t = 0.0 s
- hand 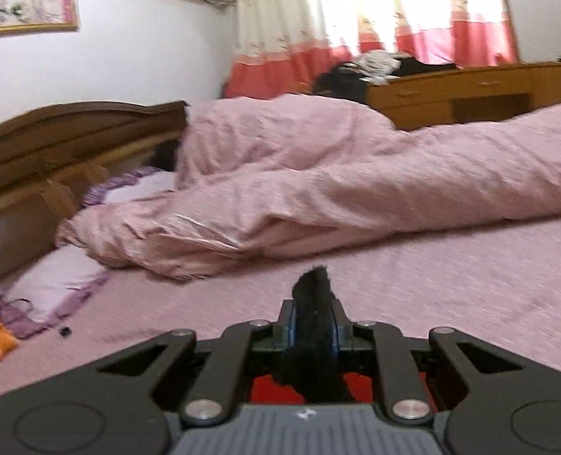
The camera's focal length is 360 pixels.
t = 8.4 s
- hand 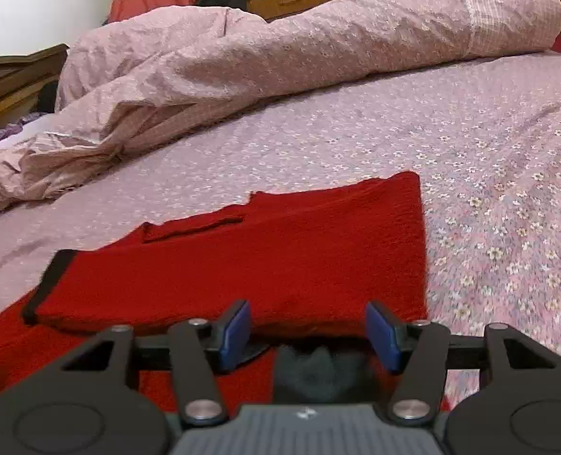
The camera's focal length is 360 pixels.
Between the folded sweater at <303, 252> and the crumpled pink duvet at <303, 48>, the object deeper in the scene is the crumpled pink duvet.
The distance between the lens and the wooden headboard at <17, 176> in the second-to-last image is 46.7 inches.
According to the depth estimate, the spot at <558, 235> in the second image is 8.1 inches from the camera.
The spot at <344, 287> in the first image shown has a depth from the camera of 24.6 inches.
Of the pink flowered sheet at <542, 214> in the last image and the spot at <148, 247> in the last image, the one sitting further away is the spot at <148, 247> in the last image.
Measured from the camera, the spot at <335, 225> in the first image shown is 28.4 inches away.
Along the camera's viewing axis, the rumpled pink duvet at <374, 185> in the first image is 27.0 inches out.
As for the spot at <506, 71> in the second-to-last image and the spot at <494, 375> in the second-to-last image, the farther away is the spot at <506, 71> in the second-to-last image.
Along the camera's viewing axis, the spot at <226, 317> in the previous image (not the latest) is 25.2 inches out.
